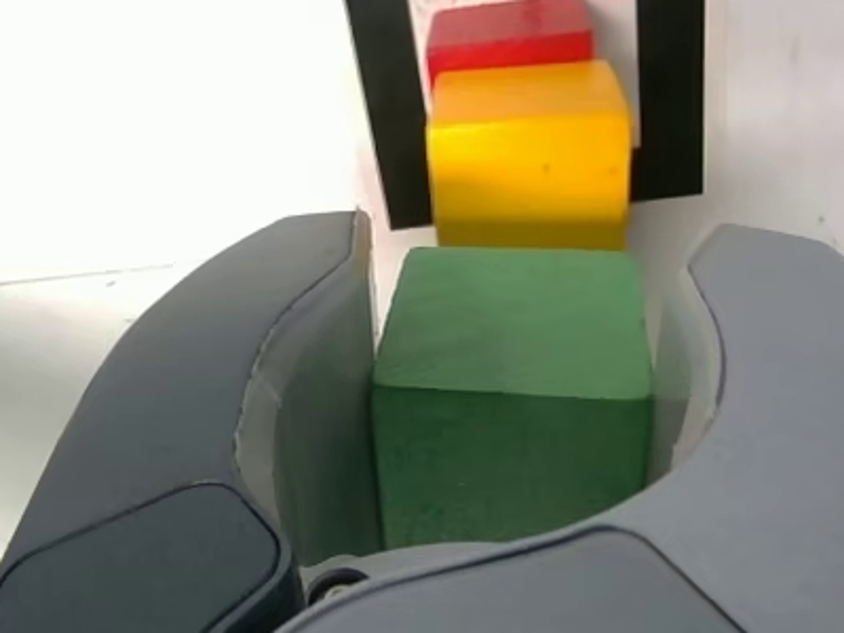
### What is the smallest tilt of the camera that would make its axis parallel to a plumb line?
Approx. 33°.

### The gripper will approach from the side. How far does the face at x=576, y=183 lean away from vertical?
Approx. 87°.

